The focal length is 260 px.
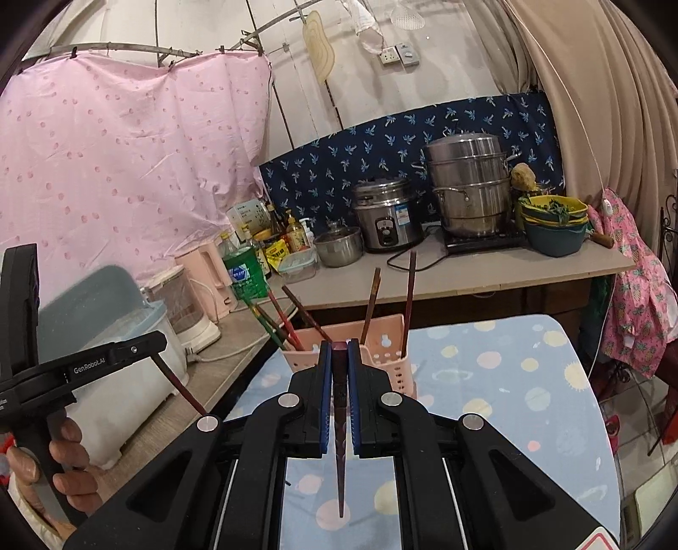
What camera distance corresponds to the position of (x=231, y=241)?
1.07m

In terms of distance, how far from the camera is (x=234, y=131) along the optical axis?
98.2 centimetres

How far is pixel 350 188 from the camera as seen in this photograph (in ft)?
3.86

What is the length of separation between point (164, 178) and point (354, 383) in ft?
3.23

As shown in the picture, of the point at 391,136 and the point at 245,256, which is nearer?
the point at 245,256

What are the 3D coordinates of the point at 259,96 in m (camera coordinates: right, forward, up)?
(-0.419, 1.053, 0.968)

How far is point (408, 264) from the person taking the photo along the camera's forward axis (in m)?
0.83

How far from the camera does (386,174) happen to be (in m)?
1.08

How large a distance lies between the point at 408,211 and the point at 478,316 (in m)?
0.44

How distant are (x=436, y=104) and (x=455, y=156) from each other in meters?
0.44

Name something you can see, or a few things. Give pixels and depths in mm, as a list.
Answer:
- holder (381, 351): 415 mm

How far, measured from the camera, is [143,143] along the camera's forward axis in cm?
62.4

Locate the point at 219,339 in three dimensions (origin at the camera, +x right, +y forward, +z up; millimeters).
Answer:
(-334, 657, -153)

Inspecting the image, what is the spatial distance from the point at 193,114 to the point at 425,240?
113.7 cm

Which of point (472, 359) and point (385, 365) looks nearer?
point (385, 365)

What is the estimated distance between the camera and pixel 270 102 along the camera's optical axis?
3.741ft

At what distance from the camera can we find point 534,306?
669mm

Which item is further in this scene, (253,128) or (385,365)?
(253,128)
